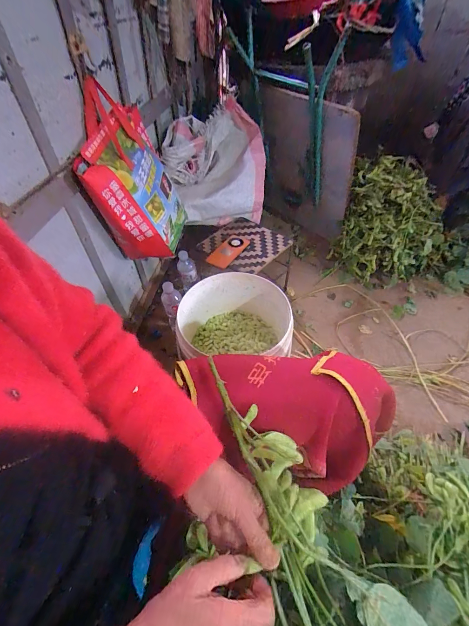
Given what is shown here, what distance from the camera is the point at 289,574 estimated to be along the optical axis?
1.022ft

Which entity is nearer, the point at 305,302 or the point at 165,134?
the point at 165,134

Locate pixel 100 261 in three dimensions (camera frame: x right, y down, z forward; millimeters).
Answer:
(-347, -132, 763)

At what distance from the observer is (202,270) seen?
101.0cm

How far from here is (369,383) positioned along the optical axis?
0.385 meters

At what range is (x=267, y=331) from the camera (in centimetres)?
83.0

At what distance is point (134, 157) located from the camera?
27.03 inches

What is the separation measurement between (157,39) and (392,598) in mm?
1194

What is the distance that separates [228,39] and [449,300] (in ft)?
4.291

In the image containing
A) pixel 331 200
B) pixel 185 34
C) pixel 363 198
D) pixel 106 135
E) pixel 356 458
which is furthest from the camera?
pixel 331 200

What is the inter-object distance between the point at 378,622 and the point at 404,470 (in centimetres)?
33.2

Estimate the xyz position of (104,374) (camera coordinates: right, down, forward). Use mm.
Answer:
(-141, 66, 320)

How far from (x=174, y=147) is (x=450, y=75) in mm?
1699

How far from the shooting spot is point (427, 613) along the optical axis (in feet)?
1.136

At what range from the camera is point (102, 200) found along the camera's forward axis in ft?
2.106

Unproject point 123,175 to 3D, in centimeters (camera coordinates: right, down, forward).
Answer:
(-24.7, -30.4, 65.4)

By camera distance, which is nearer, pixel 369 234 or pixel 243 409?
pixel 243 409

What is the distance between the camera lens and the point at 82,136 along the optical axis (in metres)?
0.615

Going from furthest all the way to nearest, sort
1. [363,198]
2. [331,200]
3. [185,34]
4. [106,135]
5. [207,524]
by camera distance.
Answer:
1. [331,200]
2. [363,198]
3. [185,34]
4. [106,135]
5. [207,524]

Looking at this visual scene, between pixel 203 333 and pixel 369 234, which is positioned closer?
pixel 203 333

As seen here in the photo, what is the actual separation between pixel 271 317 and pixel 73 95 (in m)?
0.656

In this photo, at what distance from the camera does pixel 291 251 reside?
4.270ft

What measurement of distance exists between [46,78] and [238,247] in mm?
582
